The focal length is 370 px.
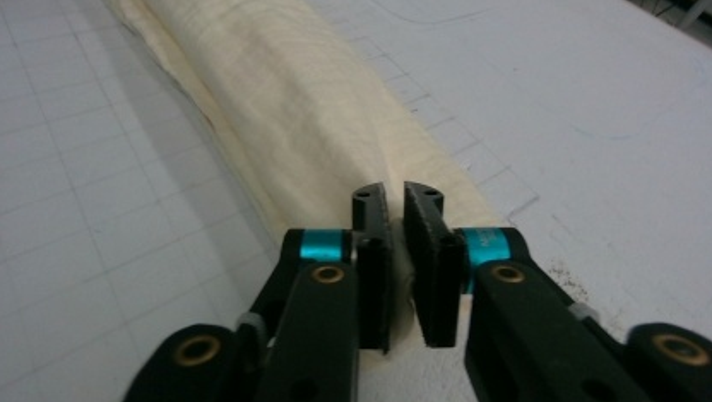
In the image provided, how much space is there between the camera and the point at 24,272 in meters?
0.12

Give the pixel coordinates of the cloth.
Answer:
(276, 91)

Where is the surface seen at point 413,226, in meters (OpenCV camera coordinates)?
(0.014, 0.006, 0.091)

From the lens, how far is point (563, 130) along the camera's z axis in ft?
0.68

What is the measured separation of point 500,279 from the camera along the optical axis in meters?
0.07

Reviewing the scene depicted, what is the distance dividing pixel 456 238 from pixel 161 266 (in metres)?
0.10

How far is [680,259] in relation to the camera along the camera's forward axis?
16.6cm

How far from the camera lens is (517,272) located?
0.07 m

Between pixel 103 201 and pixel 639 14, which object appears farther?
pixel 639 14

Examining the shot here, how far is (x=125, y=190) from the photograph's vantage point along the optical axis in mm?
139

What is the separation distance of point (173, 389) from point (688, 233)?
0.22 meters

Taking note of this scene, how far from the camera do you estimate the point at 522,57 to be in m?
0.24

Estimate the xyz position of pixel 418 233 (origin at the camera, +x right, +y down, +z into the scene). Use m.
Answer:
(0.014, 0.008, 0.086)

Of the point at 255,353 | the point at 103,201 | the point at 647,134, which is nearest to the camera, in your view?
the point at 255,353

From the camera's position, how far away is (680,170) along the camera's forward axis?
0.20 meters

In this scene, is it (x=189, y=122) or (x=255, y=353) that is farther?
(x=189, y=122)

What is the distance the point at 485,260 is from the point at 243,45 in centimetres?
13.9

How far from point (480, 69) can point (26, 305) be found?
0.24 meters
